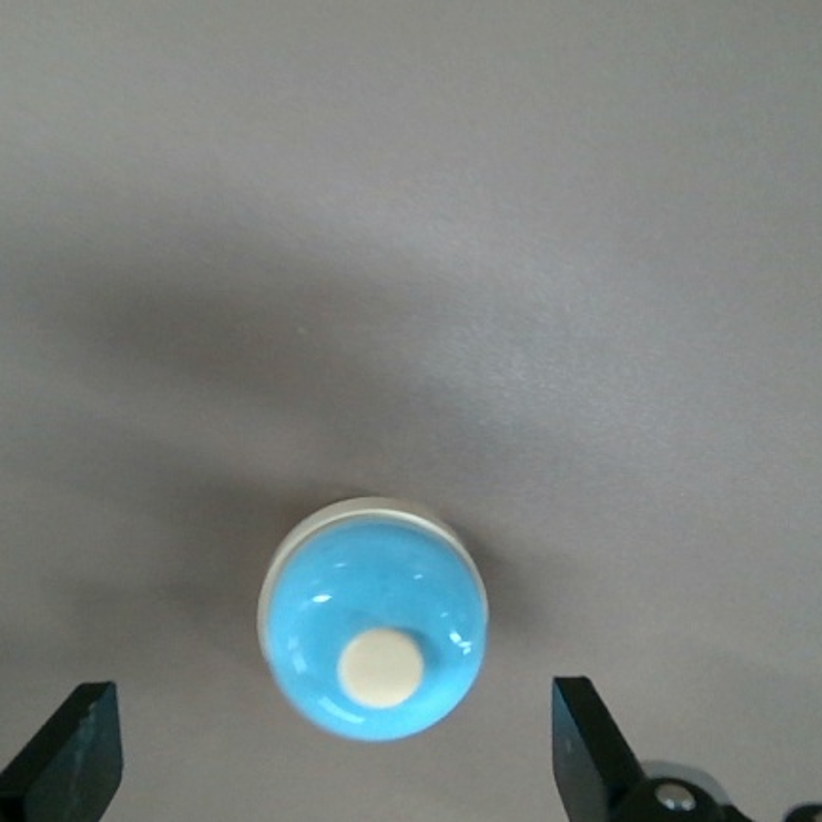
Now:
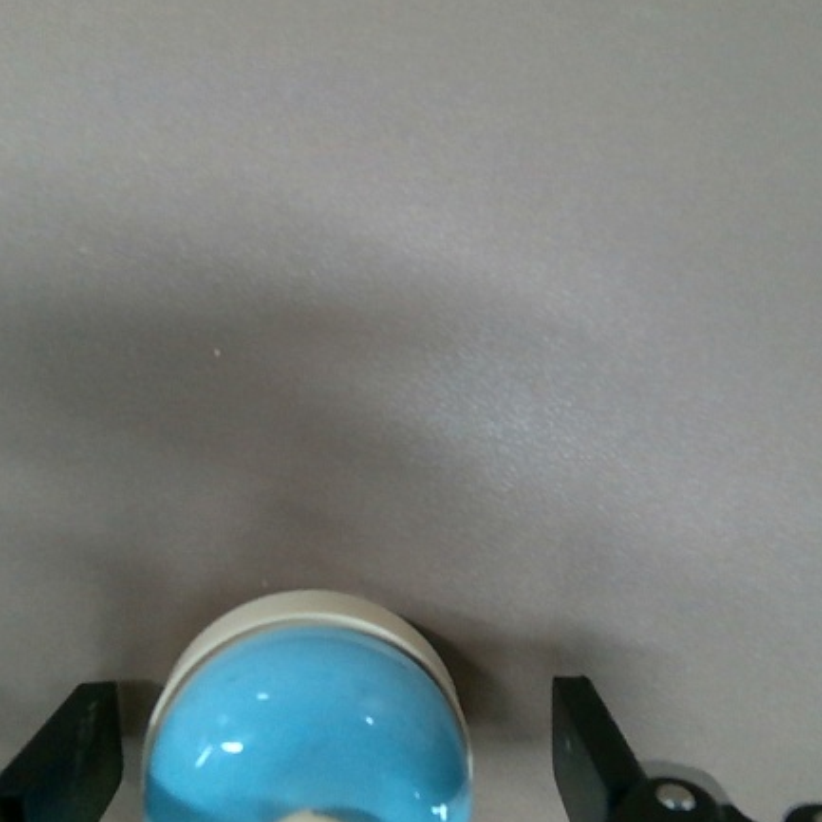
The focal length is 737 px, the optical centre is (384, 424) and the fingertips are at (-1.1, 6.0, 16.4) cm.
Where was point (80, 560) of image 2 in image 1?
[186, 474]
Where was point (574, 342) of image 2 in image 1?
[556, 316]
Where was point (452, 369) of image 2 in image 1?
[468, 337]
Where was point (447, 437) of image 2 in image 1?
[465, 386]
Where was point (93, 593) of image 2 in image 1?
[197, 496]
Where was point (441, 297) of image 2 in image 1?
[457, 285]
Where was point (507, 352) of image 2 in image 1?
[507, 324]
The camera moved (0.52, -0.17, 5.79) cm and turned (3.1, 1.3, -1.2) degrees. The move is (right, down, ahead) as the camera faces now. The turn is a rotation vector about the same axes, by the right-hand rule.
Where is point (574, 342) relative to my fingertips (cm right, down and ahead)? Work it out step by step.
In image 1: (556, 316)
Lens distortion: small
Corrected for the turn = (556, 316) rotated by (-3.1, -1.3, 1.2) degrees = (539, 360)
Disparity in x = 539 − 574 = -35 px
Pixels from centre = 539 − 384 = 155 px
Depth = (focal length × move right − pixels from centre × move ahead) / disparity = (737 × 0.52 − 155 × 5.79) / (-35) = (383.24 − 897.45) / (-35) = -514.21 / (-35) = 14.7 cm
Right of the camera = (x − centre x) × depth / focal length = (574 − 384) × 14.7 / 737 = 3.8 cm
Down from the camera = (y − centre y) × depth / focal length = (342 − 424) × 14.7 / 737 = -1.6 cm
From the fingertips = (right, down, depth) − fingertips = (3.8, -1.6, 14.7) − (-1.1, 6.0, 16.4) = (4.9, -7.6, -1.7) cm
Would closing now pinch that exact spot? no
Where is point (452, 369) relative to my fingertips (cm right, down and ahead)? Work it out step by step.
In image 1: (468, 337)
Lens distortion: small
Corrected for the turn = (468, 337) rotated by (-3.1, -1.3, 1.2) degrees = (452, 379)
Disparity in y = 379 − 369 = 10 px
Pixels from centre = 379 − 424 = -45 px
Depth = (focal length × move down − pixels from centre × move ahead) / disparity = (737 × (-0.17) − (-45) × 5.79) / 10 = (-125.29 − (-260.55)) / 10 = 135.26 / 10 = 13.5 cm
Right of the camera = (x − centre x) × depth / focal length = (452 − 384) × 13.5 / 737 = 1.2 cm
Down from the camera = (y − centre y) × depth / focal length = (369 − 424) × 13.5 / 737 = -1.0 cm
From the fingertips = (right, down, depth) − fingertips = (1.2, -1.0, 13.5) − (-1.1, 6.0, 16.4) = (2.3, -7.0, -2.9) cm
Would closing now pinch that exact spot? no
